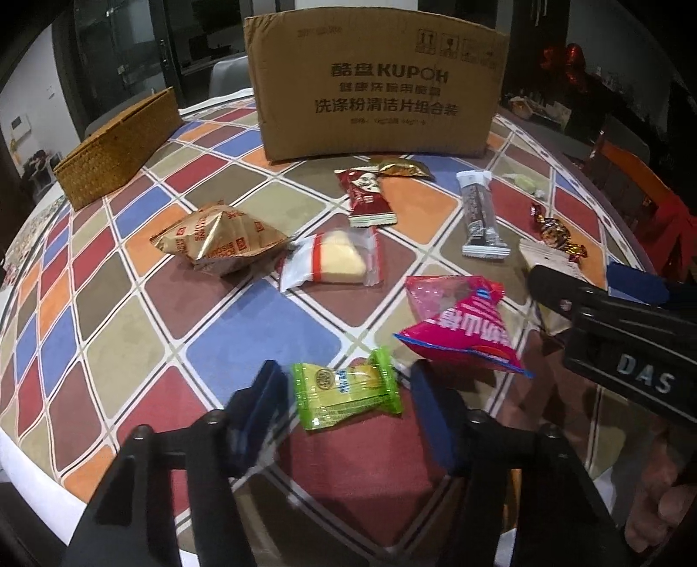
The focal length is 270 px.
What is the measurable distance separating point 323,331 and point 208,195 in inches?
7.02

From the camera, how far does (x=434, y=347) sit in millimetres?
94

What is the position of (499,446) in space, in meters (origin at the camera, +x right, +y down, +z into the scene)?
(0.044, 0.043, 0.058)

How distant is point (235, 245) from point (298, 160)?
0.145 meters

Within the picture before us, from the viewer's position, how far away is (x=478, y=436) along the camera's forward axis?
0.210 ft

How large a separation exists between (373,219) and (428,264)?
0.155ft

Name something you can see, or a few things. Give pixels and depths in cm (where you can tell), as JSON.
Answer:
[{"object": "cardboard box", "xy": [375, 83], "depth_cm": 17.1}, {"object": "red packet", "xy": [368, 196], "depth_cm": 17.0}, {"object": "wicker box", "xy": [118, 144]}, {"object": "grey bar", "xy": [479, 214], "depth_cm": 16.1}, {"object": "checked tablecloth", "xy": [131, 332], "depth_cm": 13.6}, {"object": "green candy packet", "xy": [346, 395], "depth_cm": 10.7}]

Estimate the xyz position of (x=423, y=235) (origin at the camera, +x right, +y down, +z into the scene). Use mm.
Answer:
(53, -41, 173)

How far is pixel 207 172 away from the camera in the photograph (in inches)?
9.50

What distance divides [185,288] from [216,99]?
64.9cm

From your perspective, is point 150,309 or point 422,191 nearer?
point 150,309

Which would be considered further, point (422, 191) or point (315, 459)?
point (422, 191)

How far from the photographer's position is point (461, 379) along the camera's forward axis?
0.119 meters

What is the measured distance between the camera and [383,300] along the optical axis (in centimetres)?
14.6

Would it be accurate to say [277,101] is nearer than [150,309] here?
No

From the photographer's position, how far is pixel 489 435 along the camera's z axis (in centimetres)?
6.3

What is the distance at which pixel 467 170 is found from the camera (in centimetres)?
22.6

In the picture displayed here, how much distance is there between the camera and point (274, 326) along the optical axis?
0.453 ft
